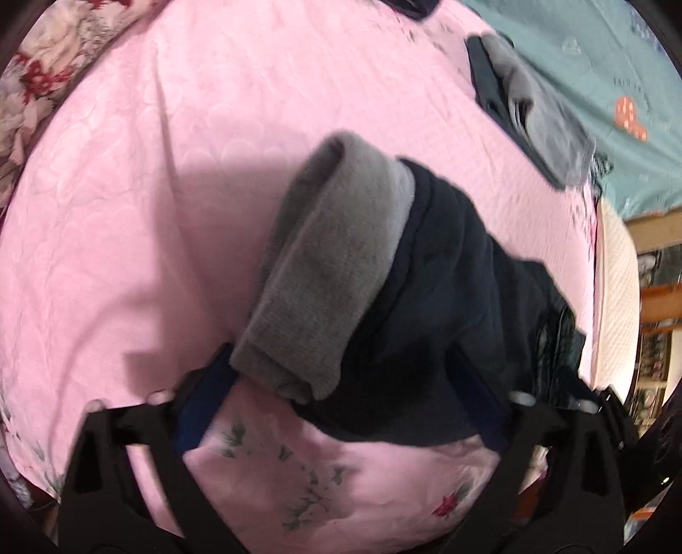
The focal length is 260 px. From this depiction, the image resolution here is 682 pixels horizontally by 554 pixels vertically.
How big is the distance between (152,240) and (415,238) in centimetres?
11.8

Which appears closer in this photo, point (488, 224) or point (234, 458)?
point (234, 458)

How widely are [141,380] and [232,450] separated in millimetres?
55

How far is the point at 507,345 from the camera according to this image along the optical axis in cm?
17.1

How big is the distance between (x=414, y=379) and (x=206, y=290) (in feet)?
0.335

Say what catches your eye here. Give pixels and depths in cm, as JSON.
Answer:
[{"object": "cuff", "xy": [336, 264], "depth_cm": 8.5}]

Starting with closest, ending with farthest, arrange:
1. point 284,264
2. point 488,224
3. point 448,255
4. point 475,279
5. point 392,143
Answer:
point 284,264, point 448,255, point 475,279, point 392,143, point 488,224

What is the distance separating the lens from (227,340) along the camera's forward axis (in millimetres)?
110

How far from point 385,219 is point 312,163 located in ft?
0.106

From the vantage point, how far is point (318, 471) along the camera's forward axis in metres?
0.113

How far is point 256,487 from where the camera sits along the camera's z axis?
9.6 centimetres

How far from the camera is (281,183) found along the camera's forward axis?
132 mm

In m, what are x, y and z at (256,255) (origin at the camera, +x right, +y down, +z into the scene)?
(-0.041, -0.007, 0.122)

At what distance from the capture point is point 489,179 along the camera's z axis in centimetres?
22.2

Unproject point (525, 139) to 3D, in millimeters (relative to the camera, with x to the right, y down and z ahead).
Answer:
(250, -176, 254)

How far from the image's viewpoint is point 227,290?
0.373ft

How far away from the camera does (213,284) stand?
0.111 m

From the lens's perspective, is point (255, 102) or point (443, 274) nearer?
point (443, 274)
